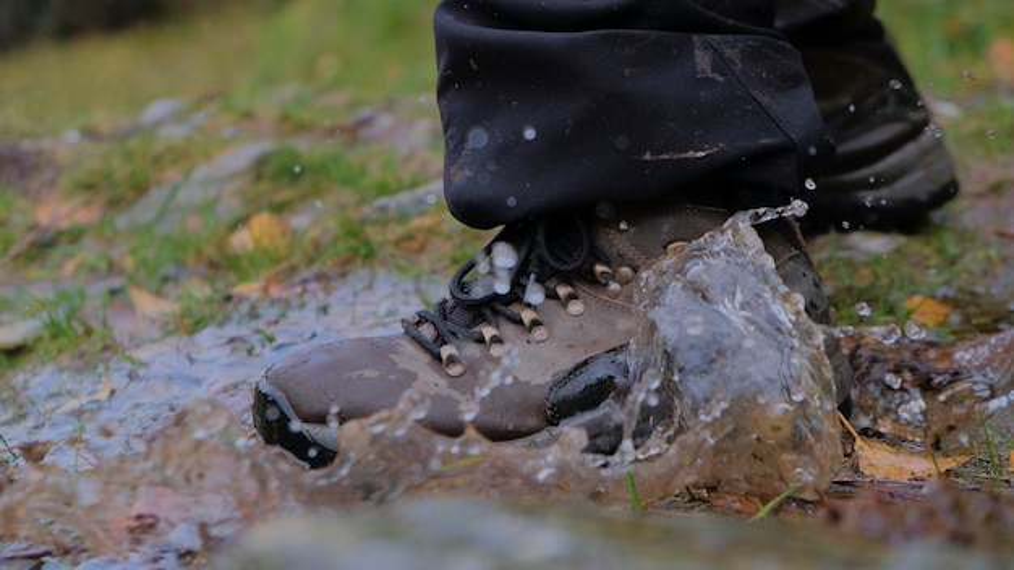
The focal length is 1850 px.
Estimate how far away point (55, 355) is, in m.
1.299
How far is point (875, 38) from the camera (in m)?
1.291
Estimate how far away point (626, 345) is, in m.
0.909
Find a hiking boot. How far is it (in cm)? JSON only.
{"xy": [511, 334], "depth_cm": 92.2}
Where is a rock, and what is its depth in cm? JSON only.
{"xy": [198, 190], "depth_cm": 176.3}
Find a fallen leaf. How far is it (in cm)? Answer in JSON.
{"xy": [896, 460], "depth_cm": 91.1}
